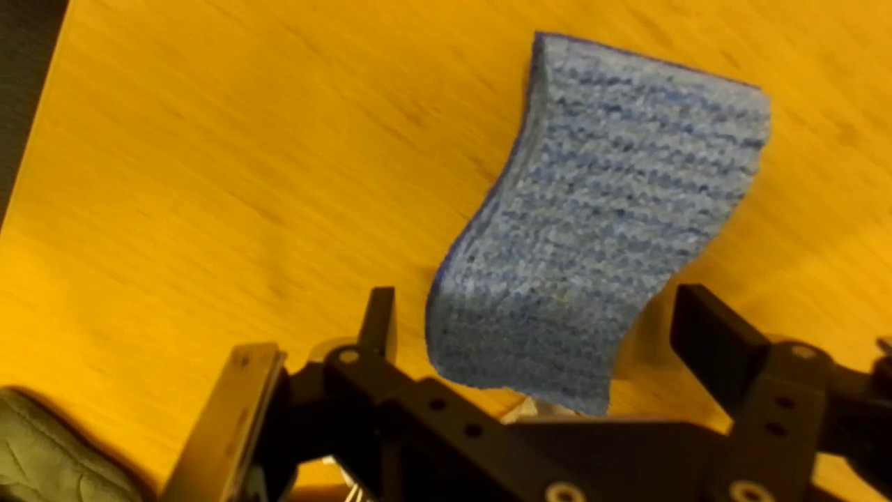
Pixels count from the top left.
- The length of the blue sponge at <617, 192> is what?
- 4.1 inches
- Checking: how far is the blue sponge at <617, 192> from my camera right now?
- 5.4 inches
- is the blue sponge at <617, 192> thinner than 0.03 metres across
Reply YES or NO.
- NO
